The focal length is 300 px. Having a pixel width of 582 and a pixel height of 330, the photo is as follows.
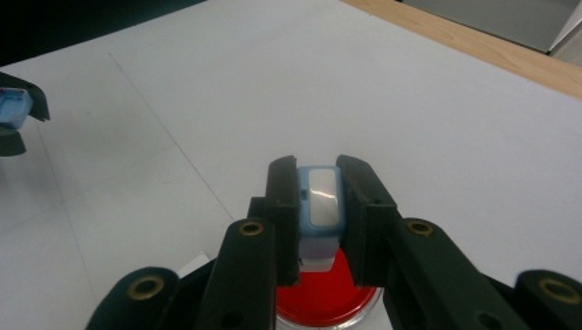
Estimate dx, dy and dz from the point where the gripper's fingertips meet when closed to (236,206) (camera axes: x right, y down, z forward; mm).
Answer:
(-46, 21, 99)

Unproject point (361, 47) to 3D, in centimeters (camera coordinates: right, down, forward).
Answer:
(8.2, -13.4, 33.6)

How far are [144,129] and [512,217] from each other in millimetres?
293

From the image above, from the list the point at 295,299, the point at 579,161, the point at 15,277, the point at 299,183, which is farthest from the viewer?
the point at 579,161

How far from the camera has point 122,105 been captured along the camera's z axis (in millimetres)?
291

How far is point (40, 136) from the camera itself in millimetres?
267

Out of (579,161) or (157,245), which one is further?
(579,161)

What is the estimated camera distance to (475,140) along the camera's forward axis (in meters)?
0.237

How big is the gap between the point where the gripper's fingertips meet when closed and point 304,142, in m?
0.138

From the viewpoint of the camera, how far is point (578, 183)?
0.205 meters

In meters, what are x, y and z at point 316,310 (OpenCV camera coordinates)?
(0.014, 0.074, 0.153)

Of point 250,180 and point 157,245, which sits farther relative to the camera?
point 250,180

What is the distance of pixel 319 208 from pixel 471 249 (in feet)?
0.469

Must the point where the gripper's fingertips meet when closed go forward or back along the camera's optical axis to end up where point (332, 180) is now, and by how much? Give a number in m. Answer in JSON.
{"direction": "back", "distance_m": 0.019}

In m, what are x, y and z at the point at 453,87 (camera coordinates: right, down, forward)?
(0.157, -0.075, 0.282)

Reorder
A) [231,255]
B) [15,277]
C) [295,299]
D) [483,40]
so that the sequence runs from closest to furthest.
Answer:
[231,255] → [295,299] → [15,277] → [483,40]

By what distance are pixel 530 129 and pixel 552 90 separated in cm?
6.8

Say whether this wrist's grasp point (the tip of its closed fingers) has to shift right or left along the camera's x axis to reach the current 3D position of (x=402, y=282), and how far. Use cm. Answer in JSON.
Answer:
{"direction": "right", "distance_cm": 1.7}

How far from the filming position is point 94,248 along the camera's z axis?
0.197 m

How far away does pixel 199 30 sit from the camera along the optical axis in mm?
377

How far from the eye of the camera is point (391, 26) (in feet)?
1.192

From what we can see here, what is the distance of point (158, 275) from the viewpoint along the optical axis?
61 millimetres

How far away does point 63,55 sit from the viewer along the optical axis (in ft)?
1.155

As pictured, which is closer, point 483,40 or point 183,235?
point 183,235

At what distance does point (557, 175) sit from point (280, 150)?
0.202 metres

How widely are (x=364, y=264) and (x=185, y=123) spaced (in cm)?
23.3

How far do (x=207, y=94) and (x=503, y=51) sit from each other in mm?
344
